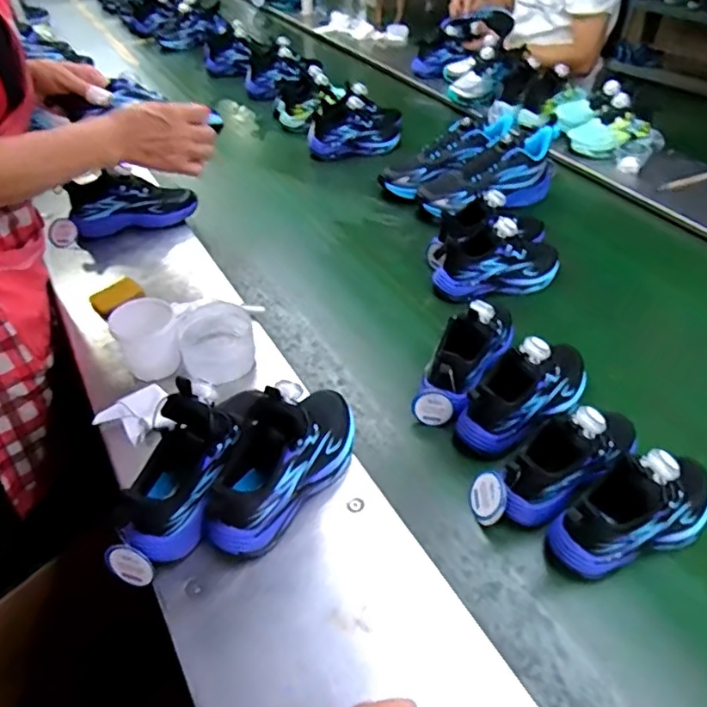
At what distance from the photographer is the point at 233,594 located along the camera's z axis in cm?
52.8

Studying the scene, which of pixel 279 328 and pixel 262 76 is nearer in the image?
pixel 279 328

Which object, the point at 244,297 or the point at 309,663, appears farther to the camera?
the point at 244,297

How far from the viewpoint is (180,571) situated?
53.8 centimetres

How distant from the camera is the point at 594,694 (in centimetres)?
48.4

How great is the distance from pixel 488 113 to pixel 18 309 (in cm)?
113.5

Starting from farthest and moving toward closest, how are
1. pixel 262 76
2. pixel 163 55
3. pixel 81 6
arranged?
pixel 81 6 > pixel 163 55 > pixel 262 76

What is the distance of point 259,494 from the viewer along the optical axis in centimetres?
52.1

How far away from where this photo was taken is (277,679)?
486mm

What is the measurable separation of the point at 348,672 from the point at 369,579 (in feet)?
0.262

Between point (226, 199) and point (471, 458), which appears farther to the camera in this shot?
point (226, 199)

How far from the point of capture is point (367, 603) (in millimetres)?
517

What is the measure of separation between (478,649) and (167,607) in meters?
0.282

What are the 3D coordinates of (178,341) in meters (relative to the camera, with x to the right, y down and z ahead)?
(-0.219, -0.016, 0.711)

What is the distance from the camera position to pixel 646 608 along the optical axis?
53.8cm

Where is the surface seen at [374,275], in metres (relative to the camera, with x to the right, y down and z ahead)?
(0.035, -0.128, 0.931)

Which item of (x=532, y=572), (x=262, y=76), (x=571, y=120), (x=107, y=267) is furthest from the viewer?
(x=262, y=76)

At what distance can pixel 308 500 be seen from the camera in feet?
1.947

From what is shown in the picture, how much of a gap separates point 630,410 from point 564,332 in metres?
0.145

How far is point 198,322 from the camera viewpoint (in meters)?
0.737

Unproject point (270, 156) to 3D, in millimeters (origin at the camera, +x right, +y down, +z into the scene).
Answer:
(-184, -436, 1259)

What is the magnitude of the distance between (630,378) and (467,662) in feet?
1.493

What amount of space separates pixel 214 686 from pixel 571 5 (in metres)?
1.799
